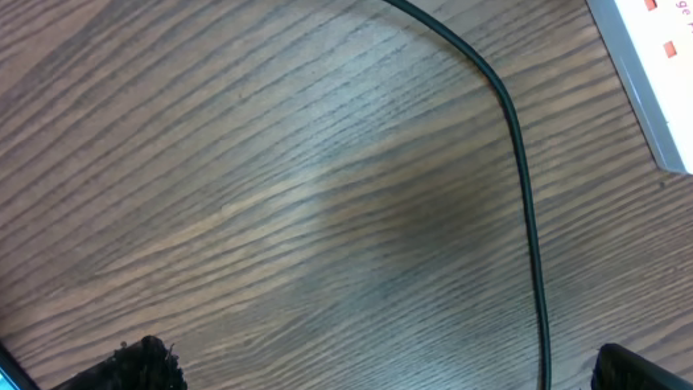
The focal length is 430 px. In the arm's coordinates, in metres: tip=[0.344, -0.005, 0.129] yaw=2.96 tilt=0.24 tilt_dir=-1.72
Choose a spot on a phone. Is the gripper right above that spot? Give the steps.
Phone: at (1, 386)
Spot straight below the gripper: (390, 225)
Error right in the image ≈ -0.224 m
Error up in the image ≈ -0.099 m
Image right, in the arm's axes = (cos(yaw), sin(yaw)) = (cos(2.96), sin(2.96)) = (-0.984, 0.181)
Image up, in the arm's axes = (-sin(yaw), cos(yaw)) = (-0.181, -0.984)
Move = error right × image right + error up × image up = -0.224 × (-0.984, 0.181) + (-0.099) × (-0.181, -0.984) = (0.238, 0.057) m
Target = tip + move = (0.344, -0.005) + (0.238, 0.057) = (0.582, 0.052) m
Length of the move = √(0.238² + 0.057²) = 0.245 m
Lined up (within 0.02 m)? 0.245 ≥ 0.02, so no
